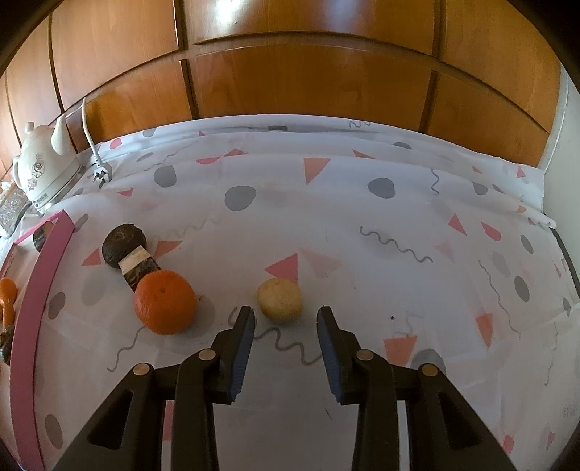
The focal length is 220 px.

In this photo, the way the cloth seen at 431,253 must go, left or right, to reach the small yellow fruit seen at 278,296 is left.
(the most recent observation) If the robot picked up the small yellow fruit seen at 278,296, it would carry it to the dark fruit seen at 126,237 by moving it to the left in the frame.
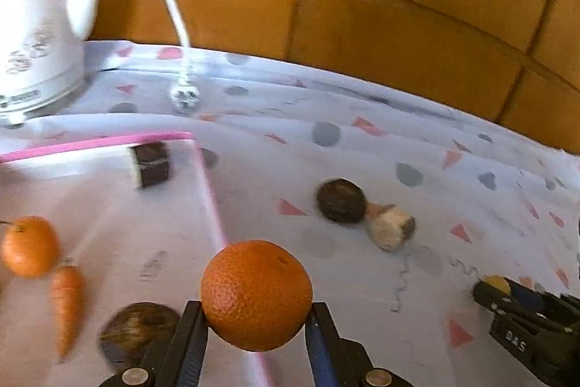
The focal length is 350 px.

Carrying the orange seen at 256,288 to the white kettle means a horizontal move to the left in the frame.
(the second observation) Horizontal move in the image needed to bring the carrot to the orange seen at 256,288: right.
